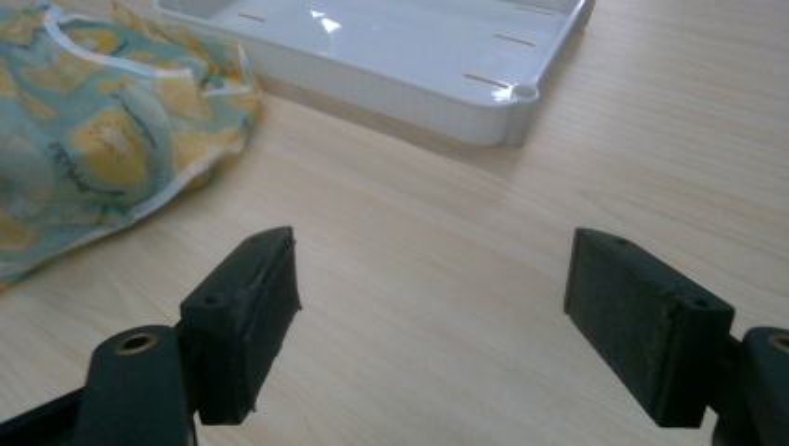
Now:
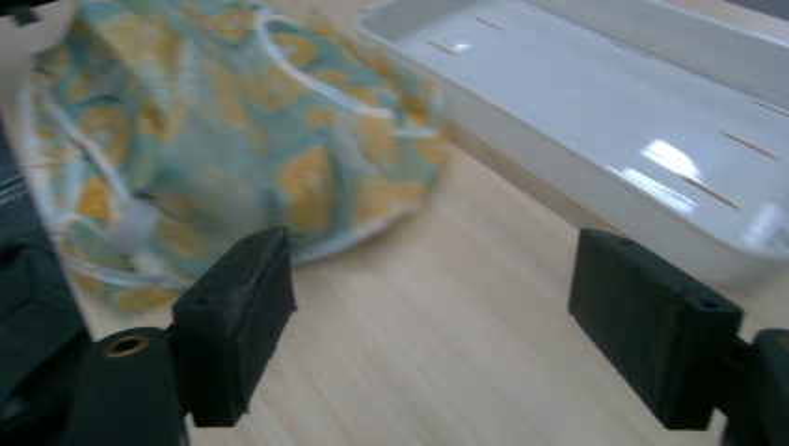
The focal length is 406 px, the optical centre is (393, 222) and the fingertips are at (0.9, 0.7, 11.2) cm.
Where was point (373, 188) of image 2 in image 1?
[185, 138]
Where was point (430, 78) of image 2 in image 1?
[234, 40]
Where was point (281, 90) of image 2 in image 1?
[75, 71]
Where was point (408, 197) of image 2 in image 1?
[225, 141]
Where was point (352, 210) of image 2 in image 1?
[171, 162]
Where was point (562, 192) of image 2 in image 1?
[365, 107]
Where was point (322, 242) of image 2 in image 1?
[151, 198]
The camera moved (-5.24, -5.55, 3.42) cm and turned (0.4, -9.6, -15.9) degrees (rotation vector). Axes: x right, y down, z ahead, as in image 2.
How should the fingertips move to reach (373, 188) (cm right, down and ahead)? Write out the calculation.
Match in image 1: (185, 138)
Lens distortion: small
Corrected for the turn = (185, 138) rotated by (-0.4, 9.6, 15.9) degrees = (292, 105)
Disparity in y = 105 - 188 = -83 px
Pixels from centre = 105 - 222 = -117 px
Depth = (focal length * move down - pixels from centre * move ahead) / disparity = (406 * (-5.55) - (-117) * 3.42) / (-83) = (-2253.3 - (-400.14)) / (-83) = -1853.16 / (-83) = 22.3 cm
Right of the camera = (x - centre x) * depth / focal length = (373 - 393) * 22.3 / 406 = -1.1 cm
Down from the camera = (y - centre y) * depth / focal length = (188 - 222) * 22.3 / 406 = -1.9 cm
From the fingertips = (right, down, depth) - fingertips = (-1.1, -1.9, 22.3) - (0.9, 0.7, 11.2) = (-2.0, -2.6, 11.1) cm
Between the fingers? no
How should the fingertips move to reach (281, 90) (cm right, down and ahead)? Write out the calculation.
Match in image 1: (75, 71)
Lens distortion: small
Corrected for the turn = (75, 71) rotated by (-0.4, 9.6, 15.9) degrees = (218, 24)
Disparity in y = 24 - 90 = -66 px
Pixels from centre = 24 - 222 = -198 px
Depth = (focal length * move down - pixels from centre * move ahead) / disparity = (406 * (-5.55) - (-198) * 3.42) / (-66) = (-2253.3 - (-677.16)) / (-66) = -1576.14 / (-66) = 23.9 cm
Right of the camera = (x - centre x) * depth / focal length = (281 - 393) * 23.9 / 406 = -6.6 cm
Down from the camera = (y - centre y) * depth / focal length = (90 - 222) * 23.9 / 406 = -7.8 cm
From the fingertips = (right, down, depth) - fingertips = (-6.6, -7.8, 23.9) - (0.9, 0.7, 11.2) = (-7.5, -8.5, 12.7) cm
Between the fingers? no
